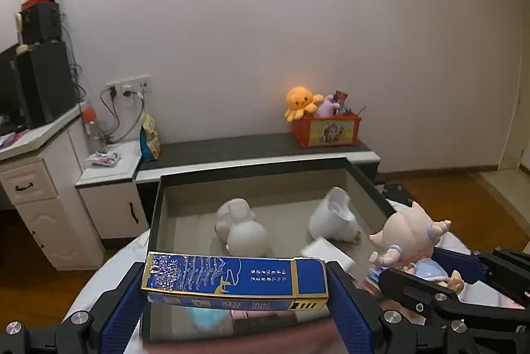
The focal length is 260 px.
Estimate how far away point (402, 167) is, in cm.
158.7
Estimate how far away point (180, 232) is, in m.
0.32
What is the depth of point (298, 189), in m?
0.37
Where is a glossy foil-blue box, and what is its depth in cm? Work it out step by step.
Location: (173, 279)
Edges: (234, 309), (235, 257)
Apparent span = √((235 − 234)² + (309 − 257)²) = 52 px
True span ≈ 2.1 cm
Depth = focal length × true span / apparent span = 260 × 2.1 / 52 = 10.5 cm
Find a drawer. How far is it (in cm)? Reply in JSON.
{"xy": [26, 184], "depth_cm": 77.6}
